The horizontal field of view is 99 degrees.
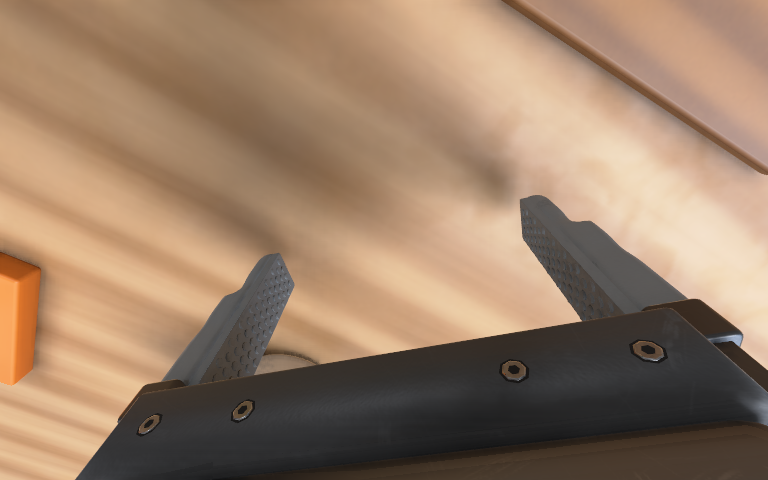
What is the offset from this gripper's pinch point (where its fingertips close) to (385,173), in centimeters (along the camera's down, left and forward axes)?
(-3.4, 0.6, 0.4)

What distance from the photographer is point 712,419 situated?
43mm

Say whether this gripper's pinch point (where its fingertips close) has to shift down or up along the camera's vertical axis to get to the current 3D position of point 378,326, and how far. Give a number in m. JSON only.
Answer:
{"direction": "down", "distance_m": 0.051}

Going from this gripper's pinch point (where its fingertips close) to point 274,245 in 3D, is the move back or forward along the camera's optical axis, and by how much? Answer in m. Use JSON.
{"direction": "forward", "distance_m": 0.025}

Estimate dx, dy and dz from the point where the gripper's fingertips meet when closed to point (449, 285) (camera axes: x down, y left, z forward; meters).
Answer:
(0.023, -0.031, 0.033)

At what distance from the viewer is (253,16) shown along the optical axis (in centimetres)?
12.8

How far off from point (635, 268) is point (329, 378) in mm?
82

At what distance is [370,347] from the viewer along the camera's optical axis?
0.692 ft

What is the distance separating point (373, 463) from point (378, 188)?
12.5 cm

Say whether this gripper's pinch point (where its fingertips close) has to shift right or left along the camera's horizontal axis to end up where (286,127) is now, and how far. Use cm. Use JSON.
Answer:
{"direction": "left", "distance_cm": 5.0}

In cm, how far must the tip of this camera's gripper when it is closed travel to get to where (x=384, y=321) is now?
6.7

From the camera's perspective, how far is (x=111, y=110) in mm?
147

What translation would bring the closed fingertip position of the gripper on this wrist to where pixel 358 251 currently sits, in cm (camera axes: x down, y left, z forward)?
(0.4, 2.0, 2.5)

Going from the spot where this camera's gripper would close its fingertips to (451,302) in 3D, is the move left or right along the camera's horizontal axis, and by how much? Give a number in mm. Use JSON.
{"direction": "right", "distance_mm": 33}

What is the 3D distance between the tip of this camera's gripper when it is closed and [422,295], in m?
0.050

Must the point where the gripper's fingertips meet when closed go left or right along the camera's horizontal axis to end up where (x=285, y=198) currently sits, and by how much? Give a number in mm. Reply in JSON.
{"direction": "left", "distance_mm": 56}

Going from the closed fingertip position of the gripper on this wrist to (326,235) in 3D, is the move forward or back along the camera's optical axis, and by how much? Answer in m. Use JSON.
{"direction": "forward", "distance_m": 0.021}

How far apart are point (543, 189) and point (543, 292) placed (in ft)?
0.205

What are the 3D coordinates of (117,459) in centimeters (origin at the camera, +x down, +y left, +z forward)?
(4.0, 4.9, 6.0)

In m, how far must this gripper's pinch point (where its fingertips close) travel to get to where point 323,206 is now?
0.044
